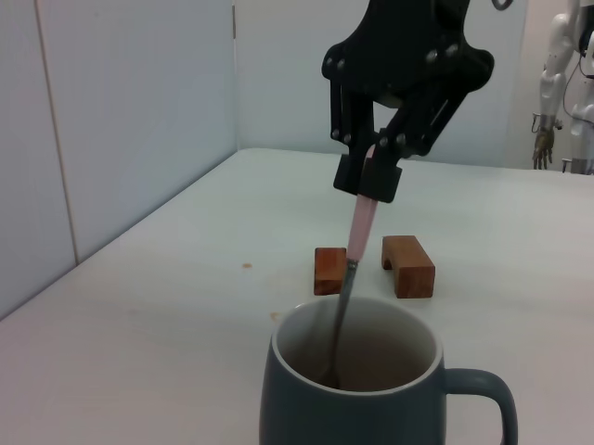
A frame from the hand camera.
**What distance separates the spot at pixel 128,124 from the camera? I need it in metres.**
approximately 0.59 metres

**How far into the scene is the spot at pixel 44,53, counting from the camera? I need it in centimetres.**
approximately 46 centimetres

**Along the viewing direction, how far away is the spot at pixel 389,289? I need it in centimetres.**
approximately 48 centimetres

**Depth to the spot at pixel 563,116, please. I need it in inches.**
approximately 91 inches

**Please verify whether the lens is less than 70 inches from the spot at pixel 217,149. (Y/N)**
Y

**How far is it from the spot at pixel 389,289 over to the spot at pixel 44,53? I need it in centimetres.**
approximately 34 centimetres

